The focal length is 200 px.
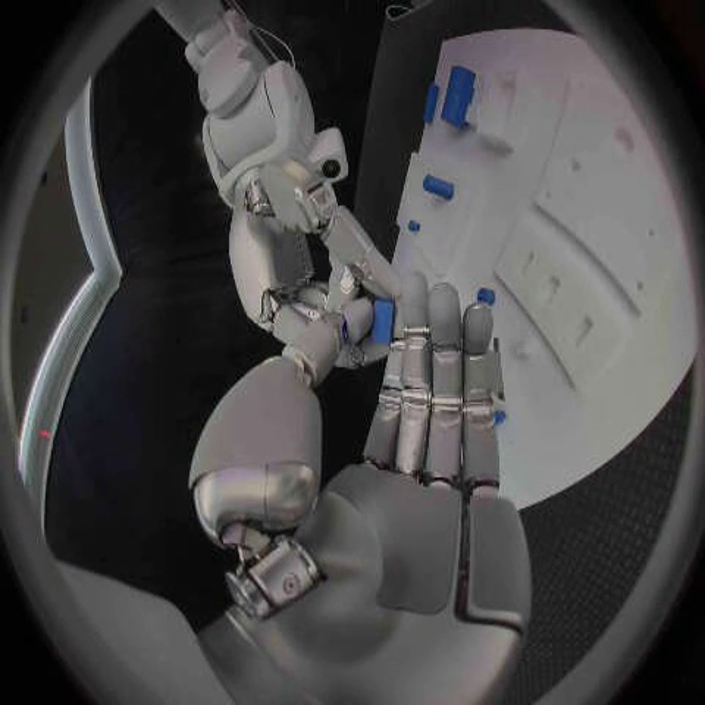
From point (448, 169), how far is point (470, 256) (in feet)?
0.31

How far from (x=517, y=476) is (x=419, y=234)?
0.27 meters

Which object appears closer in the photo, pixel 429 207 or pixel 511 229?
pixel 511 229

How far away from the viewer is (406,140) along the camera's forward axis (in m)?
0.28

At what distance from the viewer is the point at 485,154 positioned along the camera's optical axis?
140 millimetres

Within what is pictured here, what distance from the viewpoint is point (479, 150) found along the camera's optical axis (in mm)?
145

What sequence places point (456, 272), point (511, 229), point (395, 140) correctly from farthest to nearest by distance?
point (395, 140)
point (456, 272)
point (511, 229)

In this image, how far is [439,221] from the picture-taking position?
215 mm

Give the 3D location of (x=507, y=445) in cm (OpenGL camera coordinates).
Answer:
(14.8, -7.4, -15.1)

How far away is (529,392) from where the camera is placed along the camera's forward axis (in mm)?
131

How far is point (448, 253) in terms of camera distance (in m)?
0.21

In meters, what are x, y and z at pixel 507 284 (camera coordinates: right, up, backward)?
(0.138, 0.048, -0.144)

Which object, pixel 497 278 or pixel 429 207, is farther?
pixel 429 207

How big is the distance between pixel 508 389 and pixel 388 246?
0.32 meters

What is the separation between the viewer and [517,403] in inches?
5.61

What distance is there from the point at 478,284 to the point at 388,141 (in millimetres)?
345

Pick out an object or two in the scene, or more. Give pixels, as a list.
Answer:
- board [588,294]

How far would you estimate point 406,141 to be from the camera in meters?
0.28
